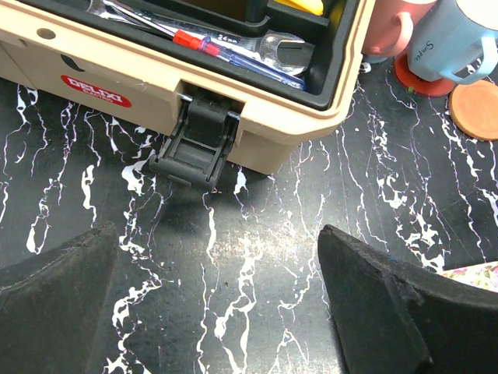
**Question:** For alignment with the pink cup @ (390, 33), what lateral step should the arm take (cm)? Use signs: + is right.
**Answer:** 19.8

**Question:** my fingertips and the toolbox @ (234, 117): how far apart (cm)?
**Answer:** 12.8

**Question:** How far away along the pointing direction is the pink cup @ (390, 33) from the gripper fingertips (cm)?
**Answer:** 30.9

**Question:** Distance from the end of the fingers to the blue cup @ (463, 27), please. Report lengths in cm.
**Answer:** 38.8

